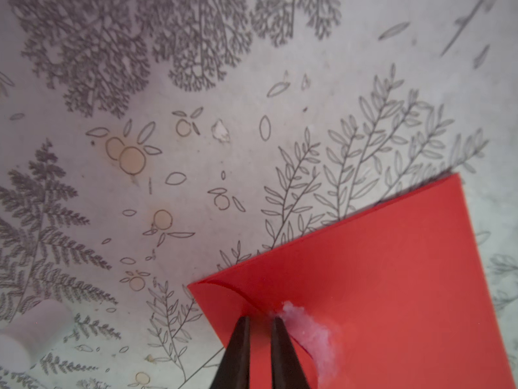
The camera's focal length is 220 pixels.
Query: If y increases upward from the bottom of the image, is the y of the red envelope minus the y of the white cylinder at column 19, row 345 negative or positive? Return JSON.
Result: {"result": "positive"}
Query: Were this image turned on its side counterclockwise, would the white cylinder at column 19, row 345 be shown above or below the red envelope? Return JSON.
Result: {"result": "below"}
Query: Moving the red envelope only sideways to close the gap with the white cylinder at column 19, row 345, does it go right or left? Return JSON.
Result: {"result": "left"}
Query: After mirroring the image left-to-right, which would appear higher, the white cylinder at column 19, row 345 or the red envelope? Return JSON.
Result: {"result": "the red envelope"}
